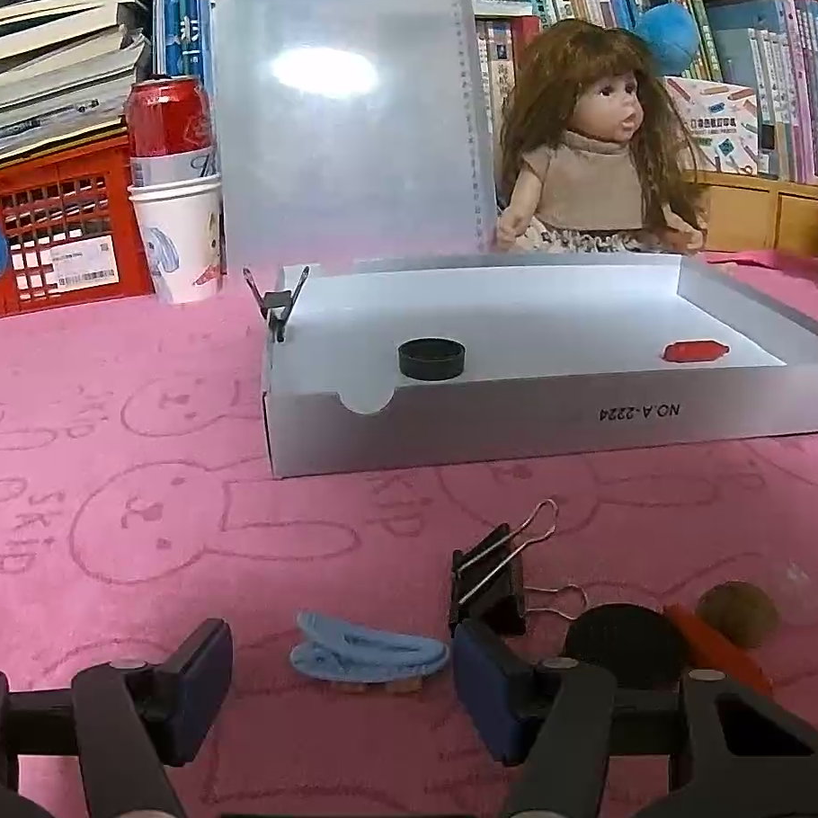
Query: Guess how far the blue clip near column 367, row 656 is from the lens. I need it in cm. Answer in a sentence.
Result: Looking through the camera, the blue clip near column 367, row 656 is about 16.6 centimeters away.
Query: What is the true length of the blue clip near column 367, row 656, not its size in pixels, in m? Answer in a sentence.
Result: The length of the blue clip near column 367, row 656 is about 0.038 meters.
